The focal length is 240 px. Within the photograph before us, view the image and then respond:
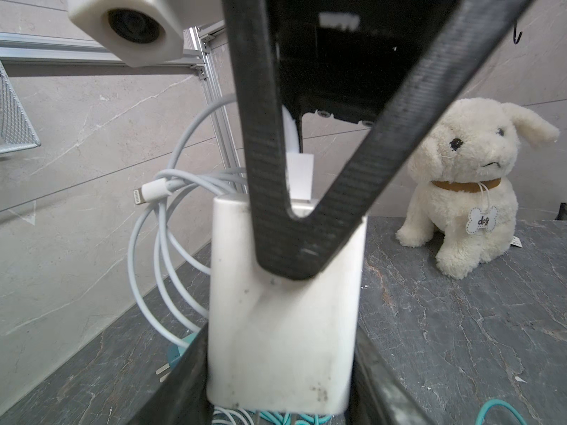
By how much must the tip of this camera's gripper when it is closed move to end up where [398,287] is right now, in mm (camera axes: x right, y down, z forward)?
(172, 57, 263)

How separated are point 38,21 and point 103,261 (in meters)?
0.373

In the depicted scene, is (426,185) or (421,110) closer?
(421,110)

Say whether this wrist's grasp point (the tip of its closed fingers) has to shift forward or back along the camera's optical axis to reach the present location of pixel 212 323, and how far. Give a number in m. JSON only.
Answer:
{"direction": "back", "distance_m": 0.023}

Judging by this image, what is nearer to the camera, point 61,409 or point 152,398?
point 152,398

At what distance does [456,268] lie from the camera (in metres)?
0.343

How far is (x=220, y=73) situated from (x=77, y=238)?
49.2 centimetres

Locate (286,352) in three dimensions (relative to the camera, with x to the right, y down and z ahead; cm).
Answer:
(0.1, 3.7, 6.9)

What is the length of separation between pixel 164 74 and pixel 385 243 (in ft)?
1.952

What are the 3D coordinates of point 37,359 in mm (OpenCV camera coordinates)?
(-372, 208, 366)

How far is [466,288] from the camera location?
0.332 metres

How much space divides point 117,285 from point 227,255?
0.509 m

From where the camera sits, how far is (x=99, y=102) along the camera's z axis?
0.425 metres

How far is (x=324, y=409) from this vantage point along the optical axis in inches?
2.74

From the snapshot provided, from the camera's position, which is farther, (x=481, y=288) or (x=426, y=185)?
(x=426, y=185)

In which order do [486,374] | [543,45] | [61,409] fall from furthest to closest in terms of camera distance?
[543,45], [61,409], [486,374]

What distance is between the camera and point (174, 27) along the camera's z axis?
0.091 metres

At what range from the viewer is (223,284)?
0.231ft

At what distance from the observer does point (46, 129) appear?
365 millimetres

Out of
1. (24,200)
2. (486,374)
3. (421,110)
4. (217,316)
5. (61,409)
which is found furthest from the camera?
(24,200)

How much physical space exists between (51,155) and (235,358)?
48.4cm

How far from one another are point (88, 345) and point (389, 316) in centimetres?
46.3

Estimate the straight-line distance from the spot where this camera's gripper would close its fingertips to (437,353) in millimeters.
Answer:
260

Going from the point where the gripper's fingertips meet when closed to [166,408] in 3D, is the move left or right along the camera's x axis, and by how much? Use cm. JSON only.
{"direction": "left", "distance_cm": 2.8}

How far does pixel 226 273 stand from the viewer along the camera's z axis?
0.070 meters

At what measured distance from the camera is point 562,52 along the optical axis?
0.367m

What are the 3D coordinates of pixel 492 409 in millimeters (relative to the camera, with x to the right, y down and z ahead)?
(184, 162, 219)
